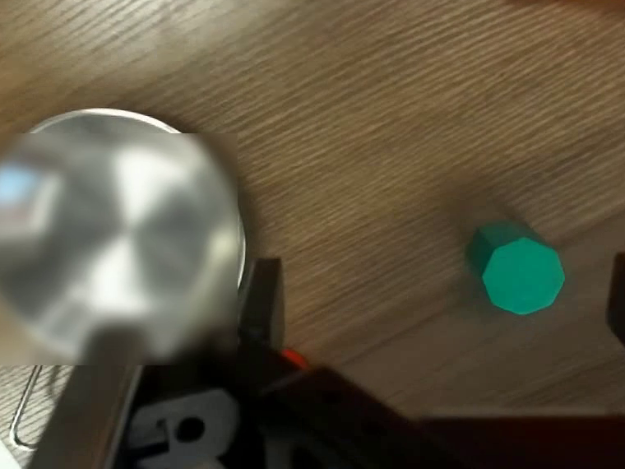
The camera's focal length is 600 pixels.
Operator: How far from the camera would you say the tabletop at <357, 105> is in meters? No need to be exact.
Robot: 0.31 meters
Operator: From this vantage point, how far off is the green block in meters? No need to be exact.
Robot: 0.29 meters
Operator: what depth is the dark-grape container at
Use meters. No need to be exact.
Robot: I don't see the dark-grape container anywhere in the frame.
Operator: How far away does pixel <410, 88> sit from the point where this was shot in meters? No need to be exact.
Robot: 0.31 meters
